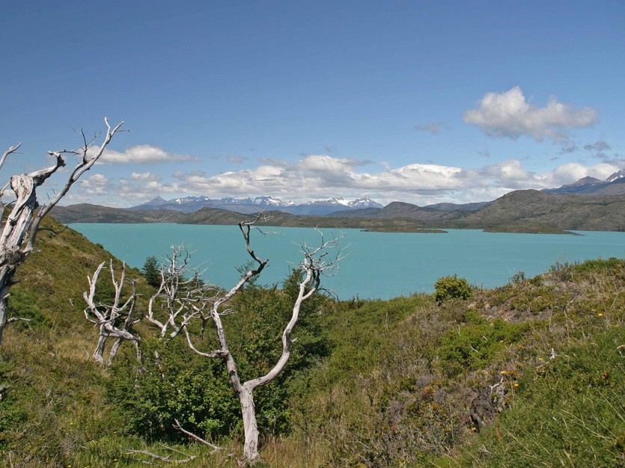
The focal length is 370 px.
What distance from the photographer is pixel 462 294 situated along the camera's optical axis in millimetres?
15485

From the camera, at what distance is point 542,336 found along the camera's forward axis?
8.01 m

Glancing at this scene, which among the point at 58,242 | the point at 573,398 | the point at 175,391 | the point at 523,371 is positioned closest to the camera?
the point at 573,398

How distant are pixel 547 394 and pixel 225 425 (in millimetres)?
6809

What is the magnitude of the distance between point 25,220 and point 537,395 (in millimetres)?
6854

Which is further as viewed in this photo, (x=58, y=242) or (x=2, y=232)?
(x=58, y=242)

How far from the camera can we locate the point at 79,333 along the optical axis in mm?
17329

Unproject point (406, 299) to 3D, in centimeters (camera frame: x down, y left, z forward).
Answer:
(362, -512, 2077)

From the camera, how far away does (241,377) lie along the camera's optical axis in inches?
368

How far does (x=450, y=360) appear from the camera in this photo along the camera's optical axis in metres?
9.55

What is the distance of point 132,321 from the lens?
15.8 meters

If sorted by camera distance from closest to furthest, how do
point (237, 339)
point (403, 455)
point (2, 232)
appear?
point (2, 232), point (403, 455), point (237, 339)

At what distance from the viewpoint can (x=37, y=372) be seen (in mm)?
10759

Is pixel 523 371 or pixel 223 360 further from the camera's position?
pixel 223 360

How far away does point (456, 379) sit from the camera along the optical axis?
8.46 meters

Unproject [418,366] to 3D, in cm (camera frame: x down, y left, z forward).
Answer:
(354, -280, 1006)

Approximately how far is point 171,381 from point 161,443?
1.33 meters

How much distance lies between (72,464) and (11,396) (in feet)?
12.7

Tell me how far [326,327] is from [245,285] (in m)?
7.15

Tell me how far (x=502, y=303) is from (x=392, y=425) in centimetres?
773

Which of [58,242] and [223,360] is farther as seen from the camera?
[58,242]

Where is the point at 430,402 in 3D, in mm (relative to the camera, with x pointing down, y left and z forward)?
(3346, -2319, 7503)

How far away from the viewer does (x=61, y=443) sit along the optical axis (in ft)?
20.6
